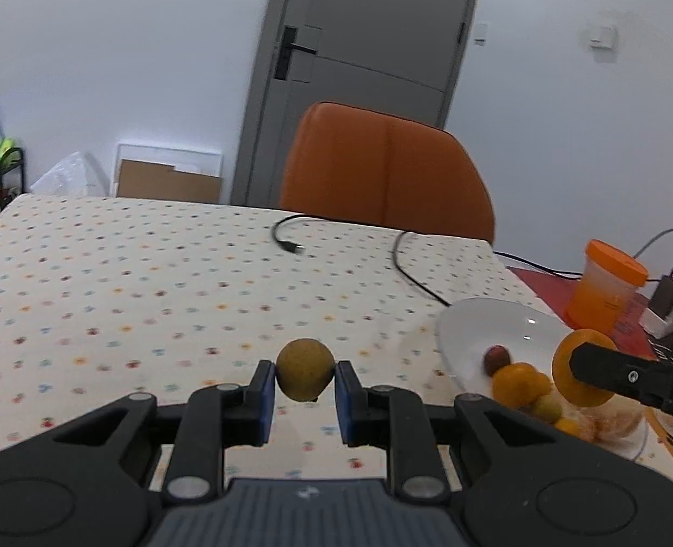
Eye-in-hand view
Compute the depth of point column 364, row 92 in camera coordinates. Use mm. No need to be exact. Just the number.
1569
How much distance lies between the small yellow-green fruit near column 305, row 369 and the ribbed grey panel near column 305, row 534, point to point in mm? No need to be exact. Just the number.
93
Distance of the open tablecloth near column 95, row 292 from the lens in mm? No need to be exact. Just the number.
279
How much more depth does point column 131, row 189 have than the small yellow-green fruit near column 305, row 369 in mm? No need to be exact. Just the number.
1325
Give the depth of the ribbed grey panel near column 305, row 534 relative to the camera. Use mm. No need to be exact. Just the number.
49
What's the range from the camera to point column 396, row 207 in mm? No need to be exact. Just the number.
757
